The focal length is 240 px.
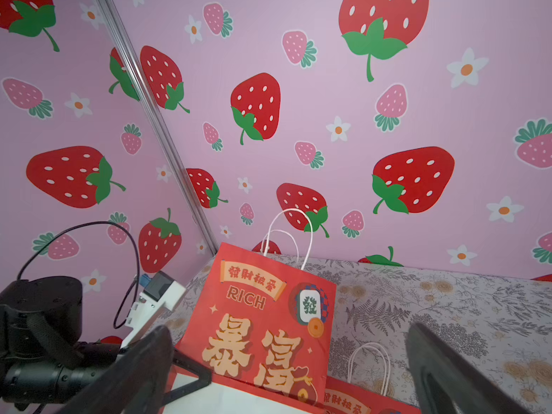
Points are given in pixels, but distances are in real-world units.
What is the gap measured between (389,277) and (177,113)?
0.857m

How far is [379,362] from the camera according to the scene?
1.659 feet

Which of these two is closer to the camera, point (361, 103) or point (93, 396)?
point (93, 396)

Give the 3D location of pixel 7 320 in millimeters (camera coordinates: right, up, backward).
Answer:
(-267, -105, -253)

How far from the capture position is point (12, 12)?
604mm

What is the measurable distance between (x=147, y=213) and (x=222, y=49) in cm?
56.7

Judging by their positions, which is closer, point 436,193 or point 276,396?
point 276,396

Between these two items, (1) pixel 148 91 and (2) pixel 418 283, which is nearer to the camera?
(2) pixel 418 283

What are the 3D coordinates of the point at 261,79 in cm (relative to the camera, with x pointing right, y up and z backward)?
(-3.8, 32.5, -64.9)

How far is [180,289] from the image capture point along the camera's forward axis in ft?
1.051

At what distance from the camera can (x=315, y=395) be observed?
0.314 meters

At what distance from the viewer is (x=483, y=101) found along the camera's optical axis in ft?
1.463

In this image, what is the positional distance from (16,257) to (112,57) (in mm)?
593

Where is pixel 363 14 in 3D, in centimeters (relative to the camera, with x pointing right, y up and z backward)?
(18.0, 36.9, -47.6)

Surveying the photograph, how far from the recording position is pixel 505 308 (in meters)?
0.515

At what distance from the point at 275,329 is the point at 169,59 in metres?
0.803

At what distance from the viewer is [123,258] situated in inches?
31.93

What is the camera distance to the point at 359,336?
566 millimetres

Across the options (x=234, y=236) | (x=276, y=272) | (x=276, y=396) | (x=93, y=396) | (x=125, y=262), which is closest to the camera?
(x=93, y=396)

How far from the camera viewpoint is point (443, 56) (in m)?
0.446

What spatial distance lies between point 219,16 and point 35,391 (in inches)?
29.21

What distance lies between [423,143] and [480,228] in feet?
0.807

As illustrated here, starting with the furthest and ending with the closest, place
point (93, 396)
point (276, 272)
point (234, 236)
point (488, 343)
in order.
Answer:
point (234, 236) → point (488, 343) → point (276, 272) → point (93, 396)
